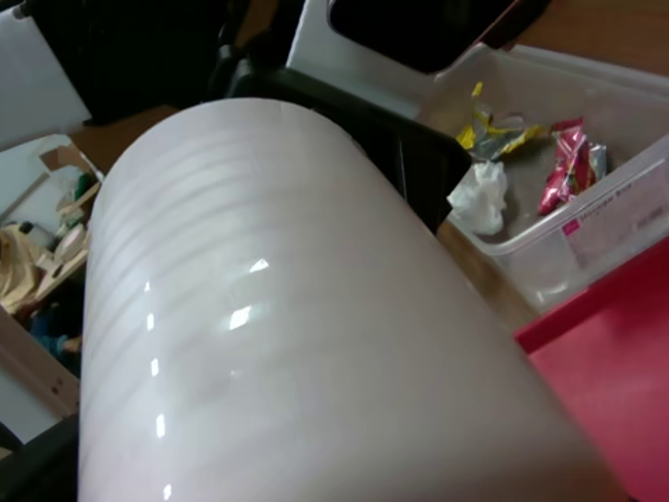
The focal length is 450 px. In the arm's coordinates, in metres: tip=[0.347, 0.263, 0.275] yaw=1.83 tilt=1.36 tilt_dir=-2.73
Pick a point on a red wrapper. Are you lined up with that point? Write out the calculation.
Red wrapper: pixel (570, 179)
Going straight down, the gripper lands: below the image
Gap right in the image: about 0.134 m
Gap up in the image: about 0.311 m
Image right, in the arm's axes = (cos(yaw), sin(yaw)) = (cos(1.83), sin(1.83)) = (-0.256, 0.967)
Image up, in the arm's axes = (-sin(yaw), cos(yaw)) = (-0.967, -0.256)
Move = gap right * image right + gap up * image up = 0.134 * (-0.256, 0.967) + 0.311 * (-0.967, -0.256) = (-0.335, 0.050) m
Goal = tip + move = (0.347, 0.263) + (-0.335, 0.050) = (0.012, 0.313) m
Length of the move = sqrt((-0.335)^2 + 0.050^2) = 0.339 m
Lined up (within 0.02 m)? 0.339 >= 0.02, so no
